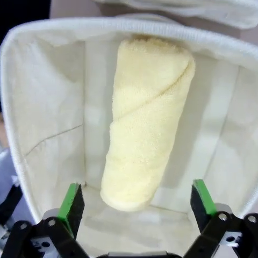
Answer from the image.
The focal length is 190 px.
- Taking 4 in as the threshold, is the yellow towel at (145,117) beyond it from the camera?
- yes
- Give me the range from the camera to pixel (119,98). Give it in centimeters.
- 19.1 cm
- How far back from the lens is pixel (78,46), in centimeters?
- 21.7 cm
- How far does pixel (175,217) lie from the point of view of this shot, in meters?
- 0.306 m
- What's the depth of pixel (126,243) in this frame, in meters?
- 0.256 m
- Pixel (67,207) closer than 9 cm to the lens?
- no
